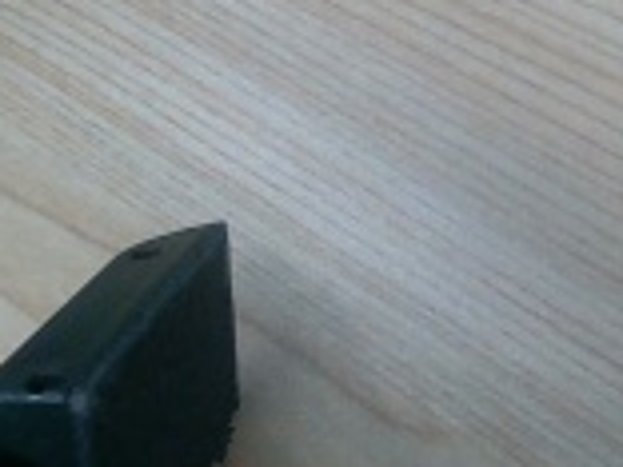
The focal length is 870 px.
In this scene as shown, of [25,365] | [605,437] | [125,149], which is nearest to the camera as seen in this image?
[25,365]

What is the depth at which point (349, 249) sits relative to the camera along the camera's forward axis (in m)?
0.114

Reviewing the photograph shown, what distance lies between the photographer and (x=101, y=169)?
0.413ft

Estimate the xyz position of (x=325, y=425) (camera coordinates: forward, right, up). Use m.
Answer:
(0.103, 0.002, -0.023)

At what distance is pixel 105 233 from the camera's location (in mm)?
120

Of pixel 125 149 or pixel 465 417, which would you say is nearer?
pixel 465 417

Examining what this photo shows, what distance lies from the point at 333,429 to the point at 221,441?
0.042ft

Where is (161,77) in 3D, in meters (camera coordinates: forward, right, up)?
(0.133, -0.021, 0.023)

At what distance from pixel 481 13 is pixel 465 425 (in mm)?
64

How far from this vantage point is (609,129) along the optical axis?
117 mm

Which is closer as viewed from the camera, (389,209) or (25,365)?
(25,365)

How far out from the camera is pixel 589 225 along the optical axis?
11.0 cm

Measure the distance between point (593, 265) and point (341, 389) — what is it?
35mm

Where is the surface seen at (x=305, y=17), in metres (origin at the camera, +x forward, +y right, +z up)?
(0.135, 0.000, 0.033)

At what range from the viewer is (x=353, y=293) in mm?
111

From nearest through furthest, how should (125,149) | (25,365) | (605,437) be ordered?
(25,365) < (605,437) < (125,149)

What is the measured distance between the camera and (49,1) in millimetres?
143

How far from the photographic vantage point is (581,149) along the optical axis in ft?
0.381

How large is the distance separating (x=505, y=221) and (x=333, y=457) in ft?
0.123

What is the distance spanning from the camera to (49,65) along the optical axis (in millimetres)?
137

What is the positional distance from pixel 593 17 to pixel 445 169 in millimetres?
36
